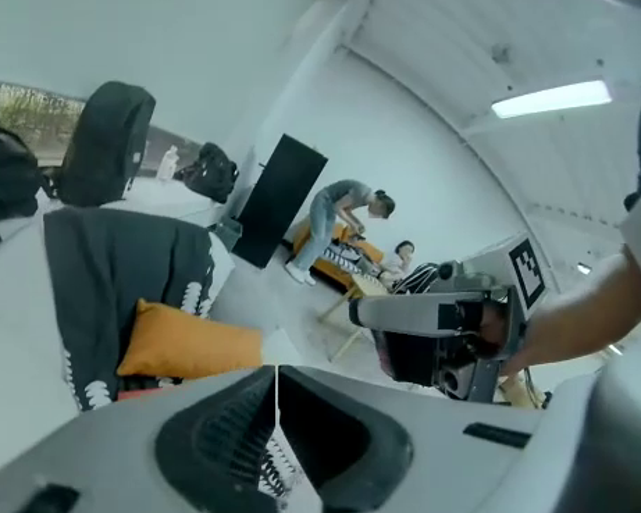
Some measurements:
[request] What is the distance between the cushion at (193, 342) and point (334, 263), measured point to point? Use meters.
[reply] 1.990 m or so.
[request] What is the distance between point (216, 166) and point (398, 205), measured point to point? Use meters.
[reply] 2.439 m or so.
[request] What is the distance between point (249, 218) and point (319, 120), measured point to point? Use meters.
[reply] 1.785 m or so.
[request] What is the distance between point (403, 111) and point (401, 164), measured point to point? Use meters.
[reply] 0.743 m or so.
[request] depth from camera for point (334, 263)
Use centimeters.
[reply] Point (334, 263) sits about 233.2 cm away.
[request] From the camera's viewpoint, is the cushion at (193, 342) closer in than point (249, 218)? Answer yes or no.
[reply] yes
